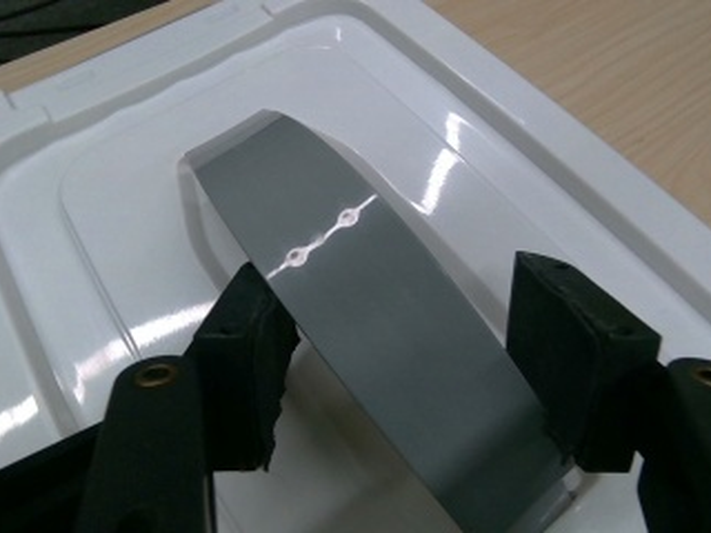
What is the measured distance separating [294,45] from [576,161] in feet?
0.641

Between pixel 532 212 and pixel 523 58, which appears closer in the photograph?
pixel 532 212

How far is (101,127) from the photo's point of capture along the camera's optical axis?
296 mm

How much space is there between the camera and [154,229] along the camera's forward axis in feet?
0.876

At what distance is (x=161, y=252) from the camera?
0.261 meters

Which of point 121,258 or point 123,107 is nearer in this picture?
point 121,258

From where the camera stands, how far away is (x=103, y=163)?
285 mm

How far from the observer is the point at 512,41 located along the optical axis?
0.353 metres

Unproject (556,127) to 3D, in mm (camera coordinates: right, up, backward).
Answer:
(116, 80, -274)

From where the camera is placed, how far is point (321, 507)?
0.687ft

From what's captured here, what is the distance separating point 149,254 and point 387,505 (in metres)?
0.175

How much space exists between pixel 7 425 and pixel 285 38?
0.892 ft

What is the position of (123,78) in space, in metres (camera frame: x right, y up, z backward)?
(-0.144, 0.117, -0.300)

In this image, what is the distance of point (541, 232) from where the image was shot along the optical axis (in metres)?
0.257

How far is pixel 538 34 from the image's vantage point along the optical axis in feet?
1.169

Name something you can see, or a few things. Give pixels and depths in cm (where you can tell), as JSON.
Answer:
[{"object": "white lid", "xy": [92, 234], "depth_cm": 26.7}, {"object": "grey handle", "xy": [381, 300]}]

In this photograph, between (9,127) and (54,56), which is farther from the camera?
(54,56)

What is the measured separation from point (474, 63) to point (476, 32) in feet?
0.258
